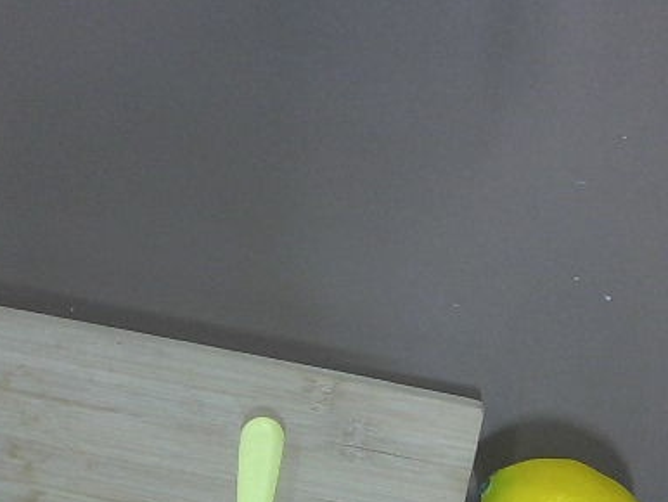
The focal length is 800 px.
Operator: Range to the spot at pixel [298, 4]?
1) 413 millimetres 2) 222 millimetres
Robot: 1) 413 millimetres
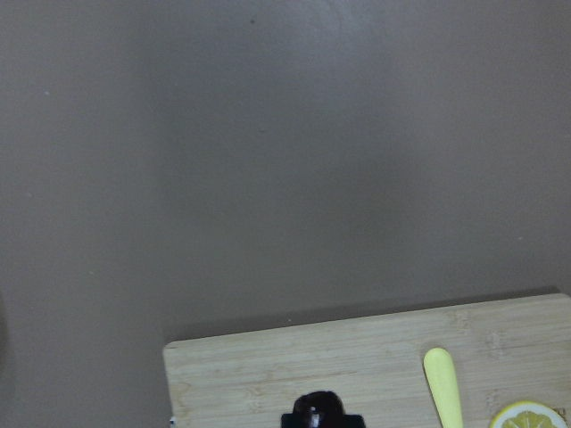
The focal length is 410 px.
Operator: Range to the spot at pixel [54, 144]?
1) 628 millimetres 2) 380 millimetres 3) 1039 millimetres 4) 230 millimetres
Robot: 2) 380 millimetres
